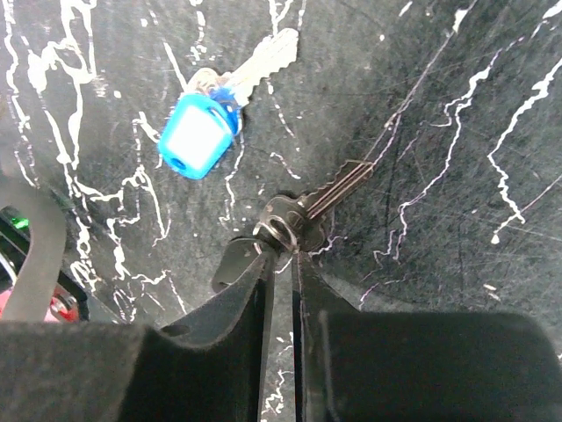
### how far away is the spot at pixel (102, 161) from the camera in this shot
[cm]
19.8 centimeters

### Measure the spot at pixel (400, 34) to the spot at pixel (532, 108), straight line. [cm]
3.5 centimeters

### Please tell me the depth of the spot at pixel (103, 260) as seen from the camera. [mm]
266 millimeters

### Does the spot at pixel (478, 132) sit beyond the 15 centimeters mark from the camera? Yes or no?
no

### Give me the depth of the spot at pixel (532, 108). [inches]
3.3 inches

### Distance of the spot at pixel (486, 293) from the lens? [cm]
11.4 centimeters

